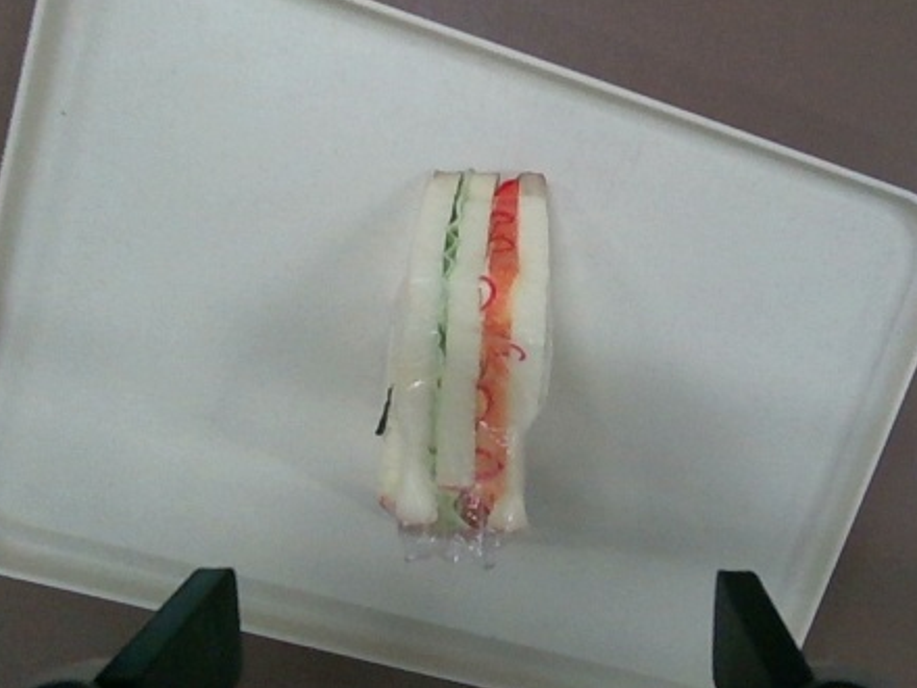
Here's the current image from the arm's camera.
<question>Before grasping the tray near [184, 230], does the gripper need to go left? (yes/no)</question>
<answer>yes</answer>
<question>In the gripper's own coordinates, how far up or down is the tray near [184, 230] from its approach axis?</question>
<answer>up 6.2 cm</answer>
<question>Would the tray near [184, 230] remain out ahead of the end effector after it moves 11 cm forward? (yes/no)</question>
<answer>yes</answer>
